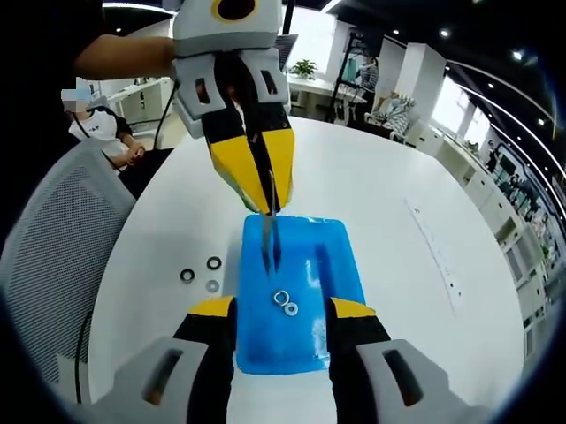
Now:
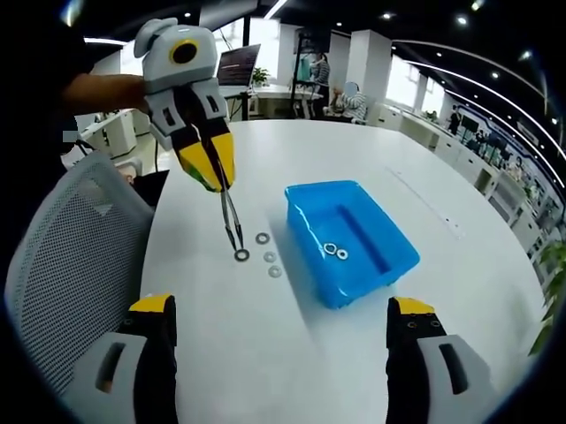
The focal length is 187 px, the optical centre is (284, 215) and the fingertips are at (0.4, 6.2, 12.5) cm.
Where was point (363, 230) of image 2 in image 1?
[333, 284]
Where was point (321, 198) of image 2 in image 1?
[300, 233]
